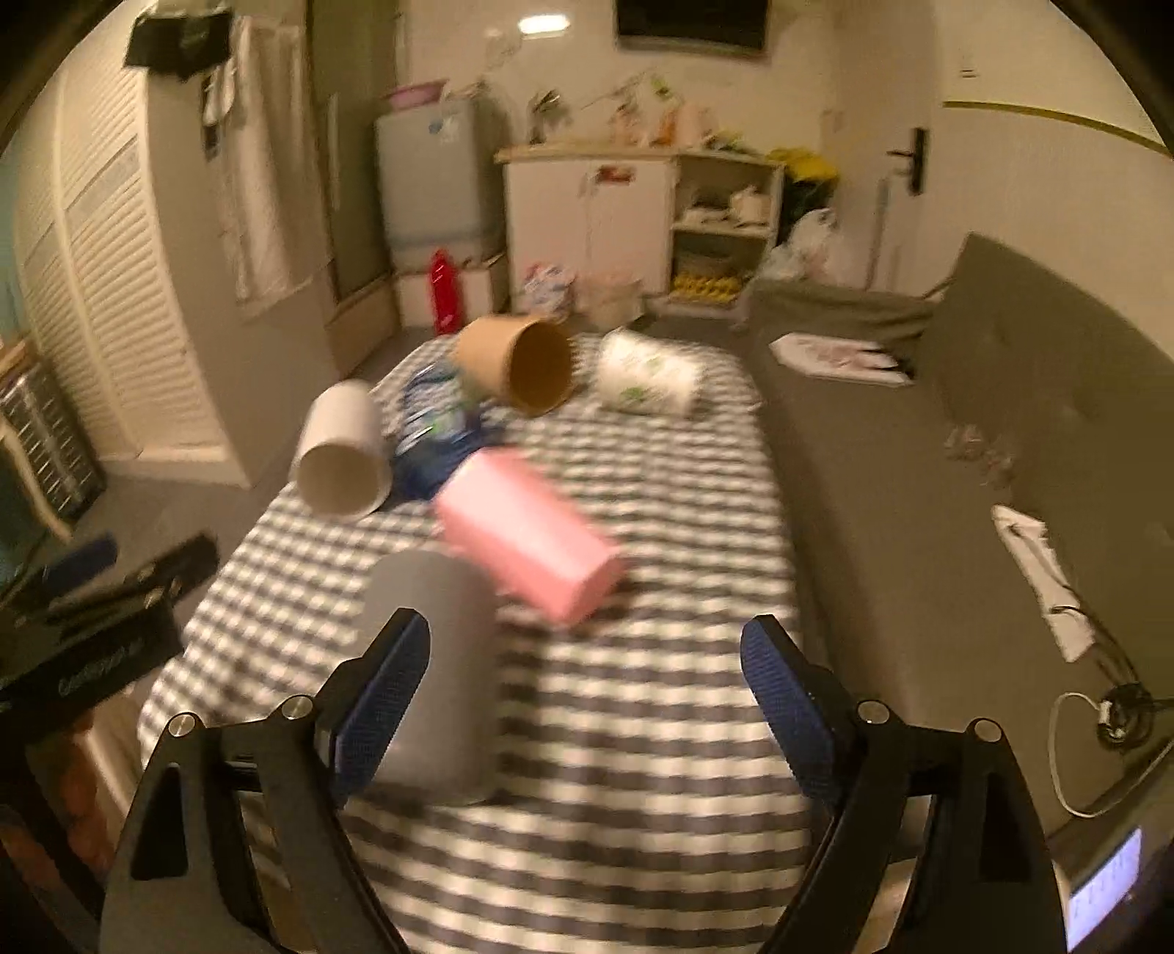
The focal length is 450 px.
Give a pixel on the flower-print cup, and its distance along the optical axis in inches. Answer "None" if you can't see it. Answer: (649, 375), 14.4 inches
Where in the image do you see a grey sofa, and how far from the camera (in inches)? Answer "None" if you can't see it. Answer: (954, 478), 25.0 inches
